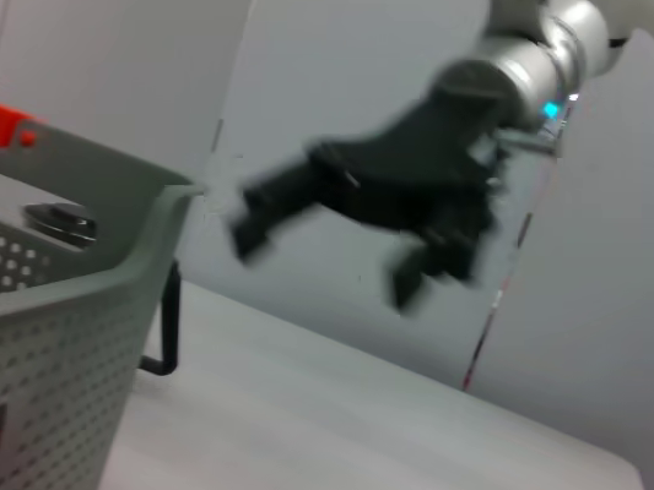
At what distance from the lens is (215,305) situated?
2.817ft

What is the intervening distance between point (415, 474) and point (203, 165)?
1.585 feet

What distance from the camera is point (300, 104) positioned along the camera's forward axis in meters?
0.90

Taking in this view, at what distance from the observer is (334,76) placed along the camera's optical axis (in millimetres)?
886

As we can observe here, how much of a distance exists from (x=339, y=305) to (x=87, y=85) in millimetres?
405

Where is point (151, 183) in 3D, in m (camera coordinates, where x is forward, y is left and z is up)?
(0.401, 0.094, 0.033)

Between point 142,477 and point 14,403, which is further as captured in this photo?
point 142,477

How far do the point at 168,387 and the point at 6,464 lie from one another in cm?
32.3

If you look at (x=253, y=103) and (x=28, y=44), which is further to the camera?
(x=253, y=103)

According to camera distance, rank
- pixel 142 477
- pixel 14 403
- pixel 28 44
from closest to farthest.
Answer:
pixel 14 403, pixel 142 477, pixel 28 44

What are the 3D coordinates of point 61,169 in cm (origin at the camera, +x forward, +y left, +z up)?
(41.6, 14.7, 4.2)

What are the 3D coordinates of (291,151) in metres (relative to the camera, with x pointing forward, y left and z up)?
(0.903, 0.043, 0.113)

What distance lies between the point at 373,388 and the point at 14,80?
1.419 ft

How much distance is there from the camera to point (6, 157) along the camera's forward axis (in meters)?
0.42

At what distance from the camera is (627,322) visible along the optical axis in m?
0.87

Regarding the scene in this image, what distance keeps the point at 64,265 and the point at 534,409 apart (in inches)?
25.33

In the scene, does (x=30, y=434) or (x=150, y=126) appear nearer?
(x=30, y=434)

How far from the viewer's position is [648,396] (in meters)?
0.87

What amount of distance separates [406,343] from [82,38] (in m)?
0.51

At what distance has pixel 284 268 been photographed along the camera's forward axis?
3.022 ft

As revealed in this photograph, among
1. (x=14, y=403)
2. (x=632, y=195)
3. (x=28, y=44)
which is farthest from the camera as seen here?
(x=632, y=195)

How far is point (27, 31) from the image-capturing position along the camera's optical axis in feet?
1.87

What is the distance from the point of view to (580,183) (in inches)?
33.91
